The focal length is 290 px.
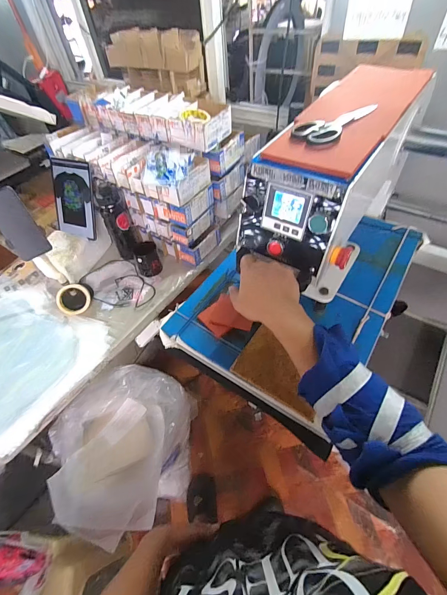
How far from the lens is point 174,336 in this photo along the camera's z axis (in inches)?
25.13

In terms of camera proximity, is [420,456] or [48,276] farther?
[48,276]

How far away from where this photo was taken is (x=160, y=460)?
97.4 cm

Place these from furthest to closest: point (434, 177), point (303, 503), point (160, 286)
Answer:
point (303, 503) → point (434, 177) → point (160, 286)

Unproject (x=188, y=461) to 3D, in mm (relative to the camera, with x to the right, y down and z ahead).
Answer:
(-162, 749, 1318)

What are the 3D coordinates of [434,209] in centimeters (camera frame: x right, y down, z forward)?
(85.5, -36.0, 117.1)

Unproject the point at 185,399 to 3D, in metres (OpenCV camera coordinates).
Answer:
(-0.147, 0.393, 1.105)

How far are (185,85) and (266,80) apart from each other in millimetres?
413

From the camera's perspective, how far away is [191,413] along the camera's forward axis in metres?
1.188

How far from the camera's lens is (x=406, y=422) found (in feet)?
0.968

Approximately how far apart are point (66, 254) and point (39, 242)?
220mm

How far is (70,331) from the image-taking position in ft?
2.917

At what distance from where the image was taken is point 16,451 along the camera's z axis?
2.306 feet

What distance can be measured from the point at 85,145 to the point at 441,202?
4.421ft

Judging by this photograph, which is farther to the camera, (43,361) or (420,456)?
(43,361)

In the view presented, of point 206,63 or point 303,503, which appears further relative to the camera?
point 303,503

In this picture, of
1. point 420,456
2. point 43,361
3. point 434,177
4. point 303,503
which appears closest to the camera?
point 420,456

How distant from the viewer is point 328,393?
33.5 centimetres

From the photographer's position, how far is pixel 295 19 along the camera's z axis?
1350 mm

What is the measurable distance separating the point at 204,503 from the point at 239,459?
0.741ft

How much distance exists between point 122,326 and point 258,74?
114.8 centimetres

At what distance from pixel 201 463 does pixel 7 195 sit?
1.271 meters

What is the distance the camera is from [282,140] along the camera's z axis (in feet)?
1.461
